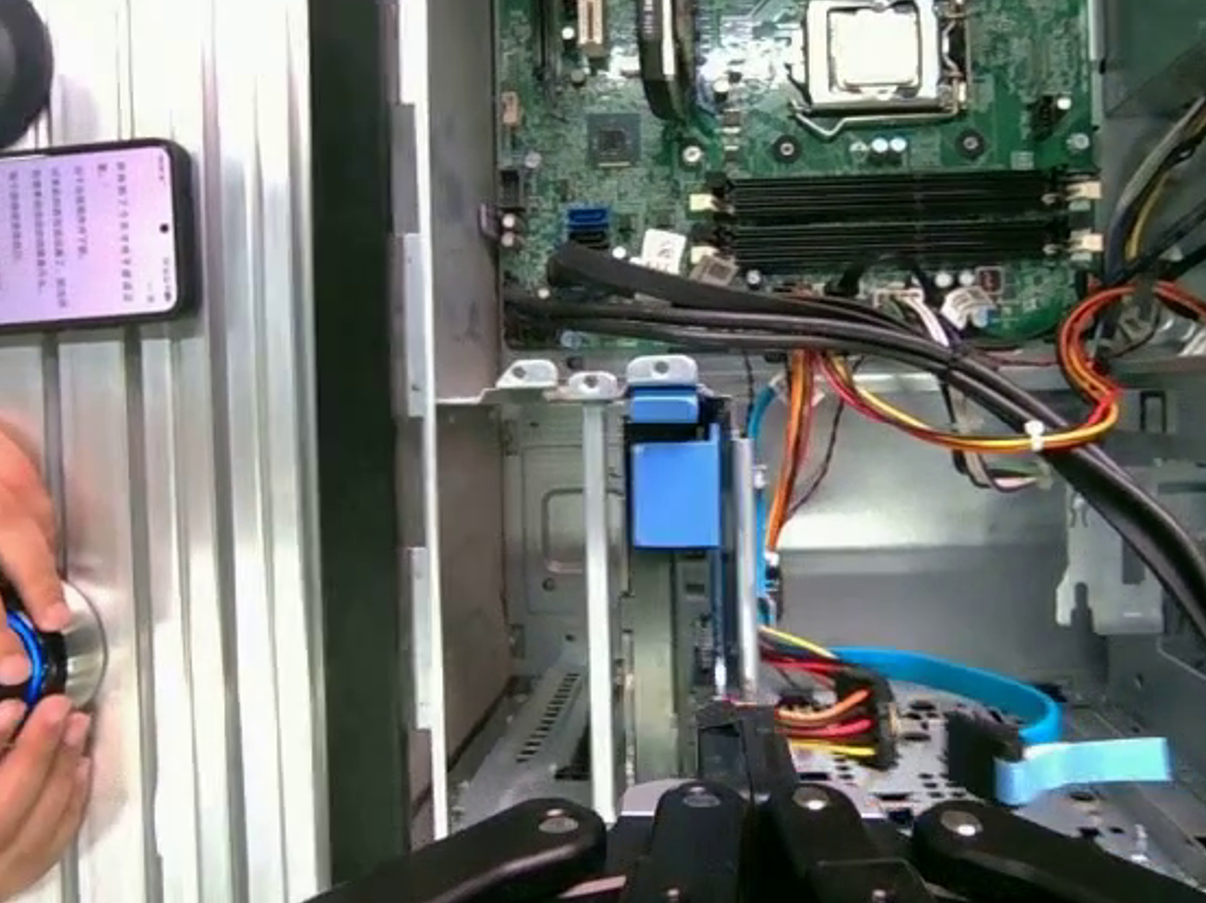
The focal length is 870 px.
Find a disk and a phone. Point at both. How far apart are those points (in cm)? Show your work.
Disk: pixel (672, 485), depth ≈ 21.6 cm
Phone: pixel (86, 236), depth ≈ 37.3 cm
Gap in the image plane ≈ 27.5 cm
Depth gap = 37.3 - 21.6 = 15.7 cm
Total distance = sqrt(gap in the image plane^2 + depth gap^2) = sqrt(27.5^2 + 15.7^2) = 31.7 cm
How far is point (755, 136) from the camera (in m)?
0.355
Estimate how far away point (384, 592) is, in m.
0.202
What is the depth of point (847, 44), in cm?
34.8
